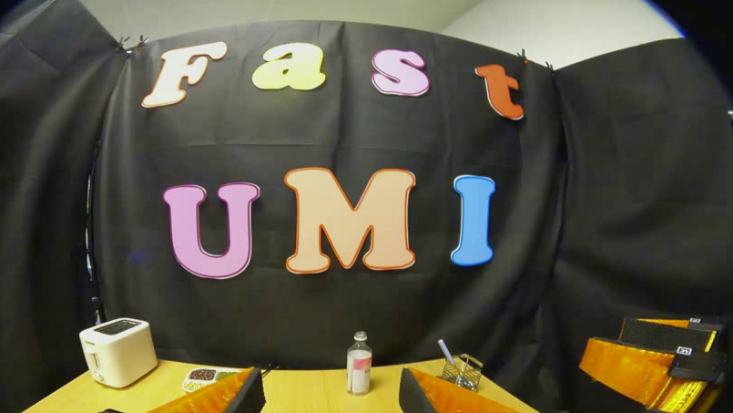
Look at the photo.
- Tell me the distance from the camera to the table located at x=307, y=397. Report lengths in meters.
= 0.541
- Where along the depth axis is the straw located at x=445, y=350, counting from the camera, in meters?
= 0.610
- Please compute the straight-line distance between the table located at x=307, y=397 and the straw located at x=445, y=350. Report lengths in meters.
= 0.363
- What depth does the camera see the surface at x=160, y=366 at, in meters?
= 0.555
- Say which is nearer to the lens: the surface at x=191, y=320 or the surface at x=544, y=137.
= surface at x=191, y=320
- What's the camera depth reading for the surface at x=424, y=272, in meters?
= 0.775
